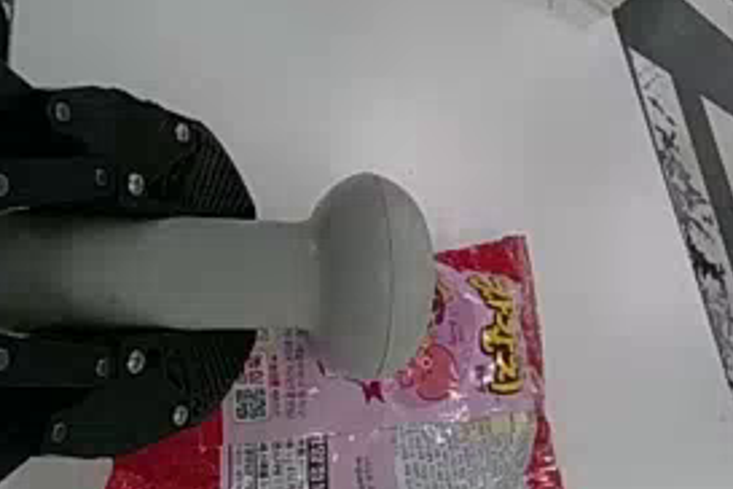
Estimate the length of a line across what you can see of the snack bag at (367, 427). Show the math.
Actual span ≈ 20.9 cm
Endpoints: (107, 486), (540, 389)
Span in the image = sqrt((540 - 107)^2 + (486 - 389)^2) = 444 px
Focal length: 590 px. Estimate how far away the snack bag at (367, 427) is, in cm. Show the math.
Distance from the camera = focal length * actual span / span in the image = 590 * 20.9 / 444 = 27.8 cm
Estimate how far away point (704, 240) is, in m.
2.586
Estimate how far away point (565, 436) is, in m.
0.401
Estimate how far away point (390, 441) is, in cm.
26.3
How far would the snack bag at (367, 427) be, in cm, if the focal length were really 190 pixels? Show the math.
Distance from the camera = focal length * actual span / span in the image = 190 * 20.9 / 444 = 8.9 cm
